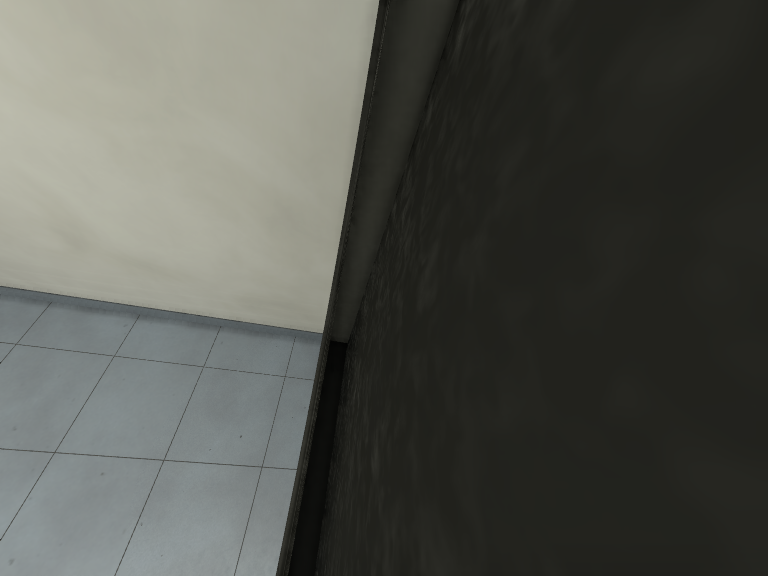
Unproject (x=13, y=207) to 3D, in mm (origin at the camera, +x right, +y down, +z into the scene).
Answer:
(-1125, -244, 835)

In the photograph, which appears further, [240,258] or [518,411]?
[240,258]

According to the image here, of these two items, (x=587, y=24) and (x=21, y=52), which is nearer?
(x=587, y=24)

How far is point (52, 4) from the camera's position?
445 millimetres

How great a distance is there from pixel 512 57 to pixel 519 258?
6.76 inches

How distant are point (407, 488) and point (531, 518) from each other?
18.3 centimetres

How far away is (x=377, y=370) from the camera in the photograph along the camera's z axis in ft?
1.754

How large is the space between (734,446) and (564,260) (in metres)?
0.080

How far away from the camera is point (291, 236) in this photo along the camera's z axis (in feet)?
2.844

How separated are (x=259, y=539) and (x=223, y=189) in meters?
1.298

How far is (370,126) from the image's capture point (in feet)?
1.881

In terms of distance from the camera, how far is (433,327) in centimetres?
27.9

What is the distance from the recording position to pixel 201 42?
474 millimetres

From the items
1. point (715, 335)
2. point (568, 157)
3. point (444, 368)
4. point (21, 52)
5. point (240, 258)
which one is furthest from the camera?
point (240, 258)

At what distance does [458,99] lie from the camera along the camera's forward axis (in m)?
0.331

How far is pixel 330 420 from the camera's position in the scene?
135.6 centimetres

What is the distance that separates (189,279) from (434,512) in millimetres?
1246

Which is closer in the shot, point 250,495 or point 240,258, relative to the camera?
point 240,258

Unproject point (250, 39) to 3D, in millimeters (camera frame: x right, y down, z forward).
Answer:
(-226, -421, 467)

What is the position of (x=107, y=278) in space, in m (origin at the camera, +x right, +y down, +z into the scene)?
(-1.155, -0.040, 1.149)

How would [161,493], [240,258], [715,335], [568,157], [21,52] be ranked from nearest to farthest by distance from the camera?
[715,335]
[568,157]
[21,52]
[240,258]
[161,493]

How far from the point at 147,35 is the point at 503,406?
2.477 ft

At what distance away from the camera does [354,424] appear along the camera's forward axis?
2.348ft
